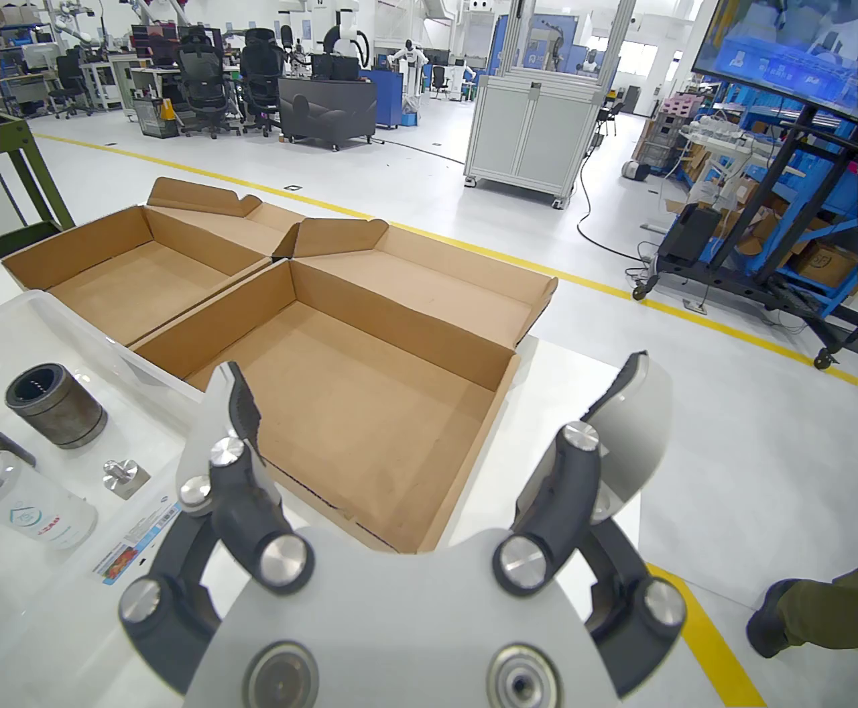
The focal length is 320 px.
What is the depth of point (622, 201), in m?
2.890
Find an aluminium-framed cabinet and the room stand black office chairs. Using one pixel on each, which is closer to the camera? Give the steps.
Aluminium-framed cabinet: at (529, 128), depth ≈ 222.4 cm
Room stand black office chairs: at (202, 74), depth ≈ 319.6 cm
Depths: 222.4 < 319.6
Closer to the camera: aluminium-framed cabinet
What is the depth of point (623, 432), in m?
0.081
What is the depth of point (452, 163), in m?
3.282
